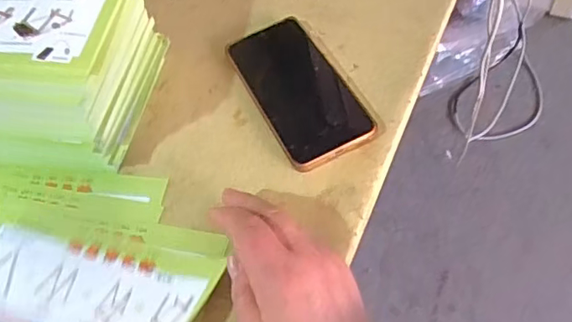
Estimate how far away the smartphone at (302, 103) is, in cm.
50.1
